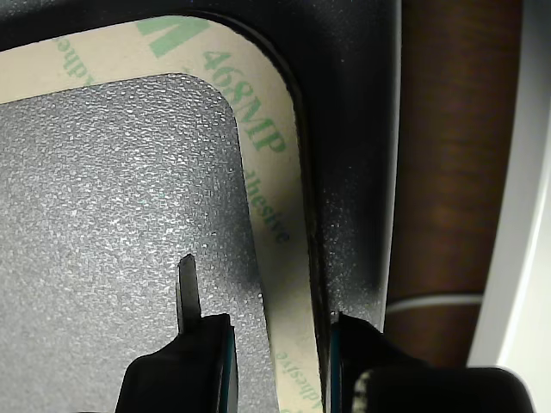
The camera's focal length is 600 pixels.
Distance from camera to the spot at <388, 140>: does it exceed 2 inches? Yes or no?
yes
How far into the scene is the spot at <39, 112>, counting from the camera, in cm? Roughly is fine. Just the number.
12
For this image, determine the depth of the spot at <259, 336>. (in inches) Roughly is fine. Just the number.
6
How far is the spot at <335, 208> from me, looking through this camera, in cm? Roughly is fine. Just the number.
13
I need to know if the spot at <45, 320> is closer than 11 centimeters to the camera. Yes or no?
no
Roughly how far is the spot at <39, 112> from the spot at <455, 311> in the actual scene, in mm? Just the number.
393
